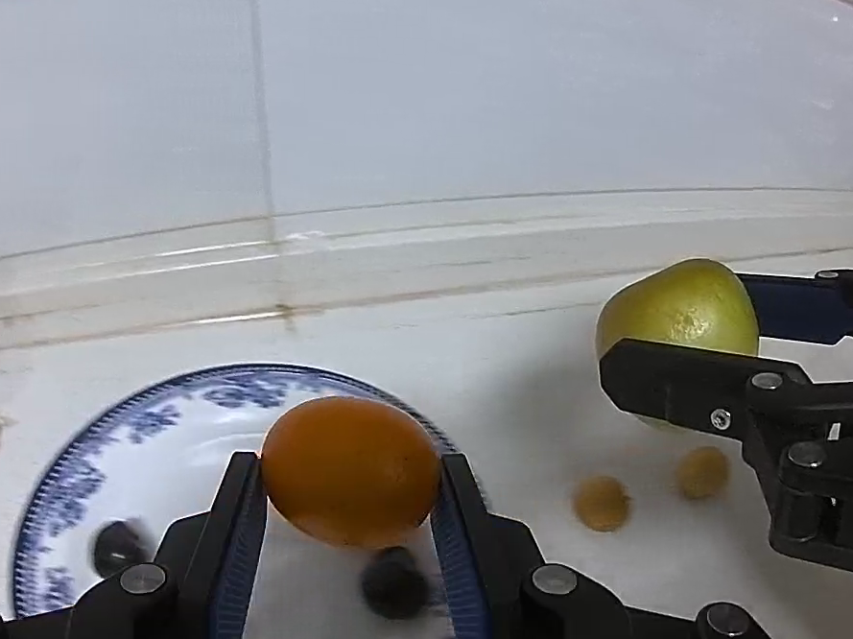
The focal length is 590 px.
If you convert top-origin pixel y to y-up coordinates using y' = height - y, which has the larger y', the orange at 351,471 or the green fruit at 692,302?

The green fruit.

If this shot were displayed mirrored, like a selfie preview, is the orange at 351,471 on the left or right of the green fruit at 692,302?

Right.

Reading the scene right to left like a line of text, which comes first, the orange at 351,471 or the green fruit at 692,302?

The green fruit.

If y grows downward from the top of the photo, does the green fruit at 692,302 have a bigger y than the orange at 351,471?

No.

